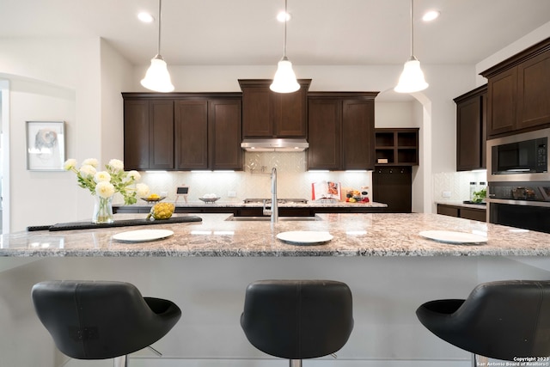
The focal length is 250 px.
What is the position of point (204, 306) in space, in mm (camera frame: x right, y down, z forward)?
(-415, 727, 1503)

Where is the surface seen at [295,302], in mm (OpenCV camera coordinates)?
(64, 378, 809)

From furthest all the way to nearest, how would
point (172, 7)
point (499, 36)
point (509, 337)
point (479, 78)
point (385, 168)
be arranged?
point (385, 168), point (479, 78), point (499, 36), point (172, 7), point (509, 337)

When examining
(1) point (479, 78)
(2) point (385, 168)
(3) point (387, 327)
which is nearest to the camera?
(3) point (387, 327)

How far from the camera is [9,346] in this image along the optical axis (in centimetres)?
122

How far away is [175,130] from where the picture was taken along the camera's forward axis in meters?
3.64

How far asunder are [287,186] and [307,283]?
3.16 metres

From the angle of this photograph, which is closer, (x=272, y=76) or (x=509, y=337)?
(x=509, y=337)

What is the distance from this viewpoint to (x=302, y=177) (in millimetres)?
3949

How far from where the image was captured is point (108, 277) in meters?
1.47

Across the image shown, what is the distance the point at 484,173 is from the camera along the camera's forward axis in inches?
148

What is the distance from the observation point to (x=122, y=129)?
3.65 metres

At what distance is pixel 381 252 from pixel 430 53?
371 centimetres

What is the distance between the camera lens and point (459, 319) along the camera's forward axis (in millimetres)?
908

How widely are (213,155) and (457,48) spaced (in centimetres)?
362

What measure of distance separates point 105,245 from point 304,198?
3087 mm

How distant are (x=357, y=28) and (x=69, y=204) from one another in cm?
428

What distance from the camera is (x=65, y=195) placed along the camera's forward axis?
3.40m

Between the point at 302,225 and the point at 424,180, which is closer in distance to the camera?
the point at 302,225

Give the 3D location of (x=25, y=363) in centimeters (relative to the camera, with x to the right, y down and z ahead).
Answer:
(-128, 92, 130)

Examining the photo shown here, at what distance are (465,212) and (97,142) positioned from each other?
4823 millimetres

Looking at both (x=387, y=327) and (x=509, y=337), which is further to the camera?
(x=387, y=327)

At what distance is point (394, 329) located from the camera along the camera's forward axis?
1.52 m
